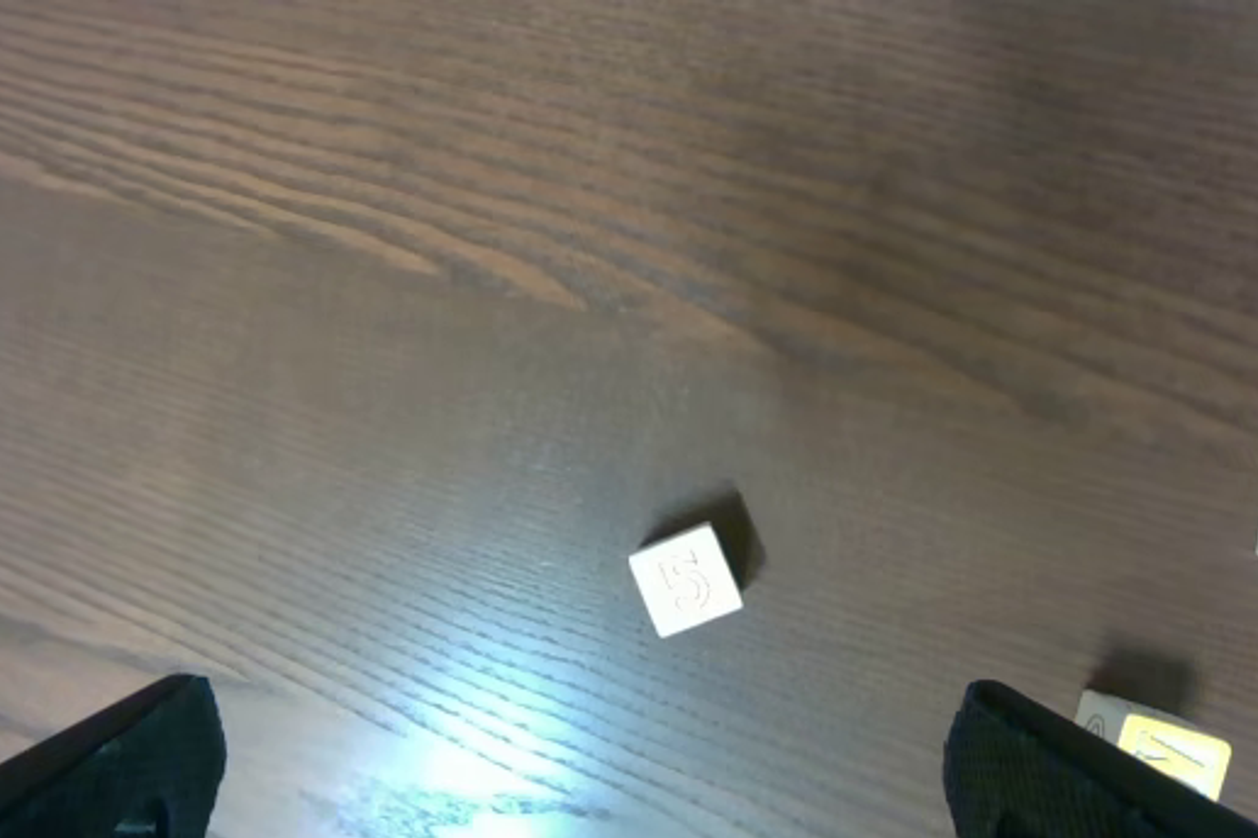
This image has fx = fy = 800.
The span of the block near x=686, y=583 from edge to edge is 32 mm.
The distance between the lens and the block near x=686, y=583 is 270 mm.
